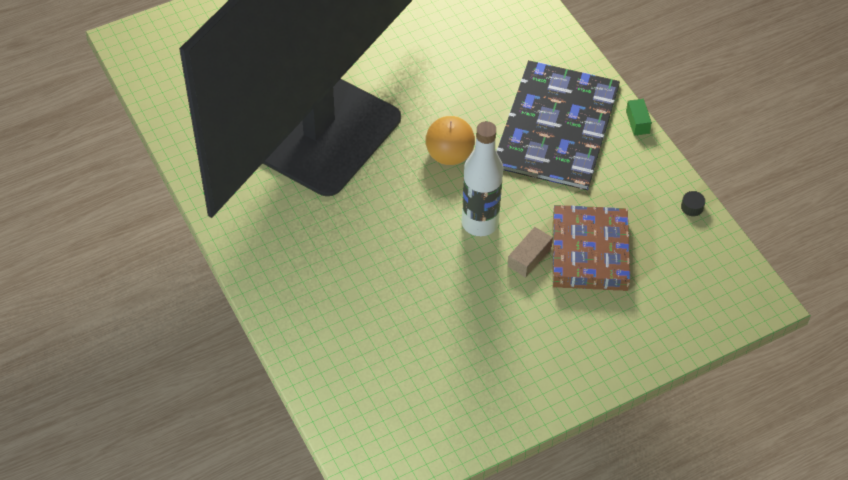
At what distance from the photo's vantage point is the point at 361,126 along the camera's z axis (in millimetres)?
2590

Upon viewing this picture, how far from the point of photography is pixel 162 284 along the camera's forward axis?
135.07 inches

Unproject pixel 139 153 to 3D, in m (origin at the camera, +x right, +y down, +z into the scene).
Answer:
(-0.668, -0.203, 3.645)

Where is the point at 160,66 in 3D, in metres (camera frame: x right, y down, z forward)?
(-0.454, -0.299, 2.676)

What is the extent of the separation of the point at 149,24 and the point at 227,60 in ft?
2.043

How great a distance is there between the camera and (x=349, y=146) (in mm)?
2565

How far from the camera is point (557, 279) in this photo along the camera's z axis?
2399 mm

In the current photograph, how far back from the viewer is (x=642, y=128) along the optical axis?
101.76 inches

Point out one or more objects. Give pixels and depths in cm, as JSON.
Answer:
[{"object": "block", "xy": [638, 117], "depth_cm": 258.2}, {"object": "cap", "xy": [693, 203], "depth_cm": 249.1}]

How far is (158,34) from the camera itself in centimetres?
271.9

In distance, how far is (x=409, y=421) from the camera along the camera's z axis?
2.277 metres

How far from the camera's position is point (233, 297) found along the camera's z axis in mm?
2400

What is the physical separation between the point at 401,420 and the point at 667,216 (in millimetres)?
567

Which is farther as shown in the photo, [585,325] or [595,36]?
[595,36]

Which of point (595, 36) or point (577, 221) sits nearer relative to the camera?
point (577, 221)

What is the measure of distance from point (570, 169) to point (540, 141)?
0.245 ft

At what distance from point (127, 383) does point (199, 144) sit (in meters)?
1.203

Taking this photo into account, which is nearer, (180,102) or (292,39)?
(292,39)
